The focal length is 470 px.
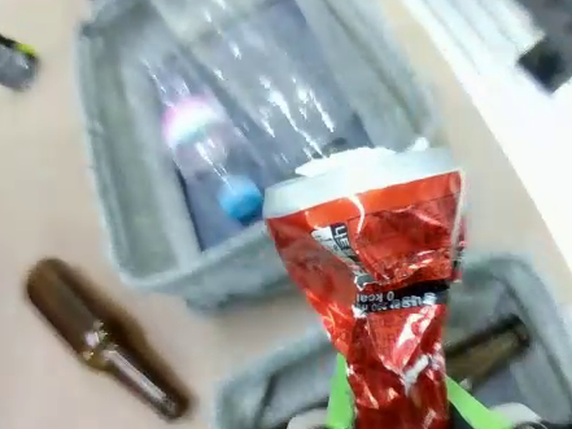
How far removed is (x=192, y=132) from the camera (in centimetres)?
35.4

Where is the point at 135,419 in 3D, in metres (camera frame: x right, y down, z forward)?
(-0.136, 0.179, 0.376)

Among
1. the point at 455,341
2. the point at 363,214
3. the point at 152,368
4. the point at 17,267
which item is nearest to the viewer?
the point at 363,214

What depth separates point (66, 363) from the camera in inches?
16.36

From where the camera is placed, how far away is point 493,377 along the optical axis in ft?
0.954

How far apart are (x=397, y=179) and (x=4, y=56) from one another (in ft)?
1.900

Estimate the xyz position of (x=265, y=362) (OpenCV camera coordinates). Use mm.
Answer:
(-14, 95, 292)

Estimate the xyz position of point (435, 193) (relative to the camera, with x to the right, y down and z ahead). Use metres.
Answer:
(0.031, -0.005, 0.095)

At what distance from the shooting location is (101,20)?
393 millimetres

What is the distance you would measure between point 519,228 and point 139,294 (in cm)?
32.0

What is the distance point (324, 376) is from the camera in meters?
0.325

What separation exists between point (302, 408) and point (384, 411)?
0.793 ft

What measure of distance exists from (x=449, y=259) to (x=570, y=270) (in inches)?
10.36

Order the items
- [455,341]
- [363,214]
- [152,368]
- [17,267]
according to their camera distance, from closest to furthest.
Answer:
[363,214]
[455,341]
[152,368]
[17,267]

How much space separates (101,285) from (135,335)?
62 mm

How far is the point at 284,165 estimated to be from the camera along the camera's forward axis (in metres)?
0.362

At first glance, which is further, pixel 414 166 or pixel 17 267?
pixel 17 267

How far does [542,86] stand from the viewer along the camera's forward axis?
0.462 meters

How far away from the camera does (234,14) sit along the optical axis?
1.392ft

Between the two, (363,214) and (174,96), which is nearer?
(363,214)

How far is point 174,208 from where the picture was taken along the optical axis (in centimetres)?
37.5

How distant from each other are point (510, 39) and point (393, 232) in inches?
20.07

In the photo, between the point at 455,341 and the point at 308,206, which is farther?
the point at 455,341
